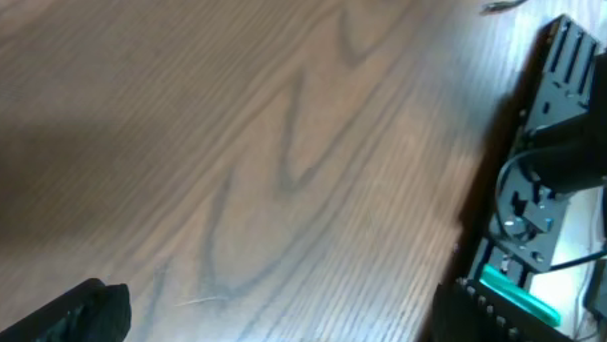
Prompt: Taking 200 millimetres as the threshold, is the surface at (535, 161) beyond it from the camera? Return JSON.
Response: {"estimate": true}

Prompt: quick check: the surface at (546, 93) or the surface at (390, 198) closer to cam? Return JSON.
Response: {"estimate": "surface at (390, 198)"}

Prompt: Give me the range from the camera to the surface at (115, 28). Use mm. Return JSON.
Response: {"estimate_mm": 325}

Prompt: How far does the camera sit from the surface at (519, 153) in mm? Return JSON.
Response: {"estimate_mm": 409}

Prompt: Say the depth of the surface at (385, 89). Use mm. Return JSON.
Response: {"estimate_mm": 404}

Prompt: Quick one: depth of the surface at (538, 262) in mm? Return JSON.
Response: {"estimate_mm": 383}

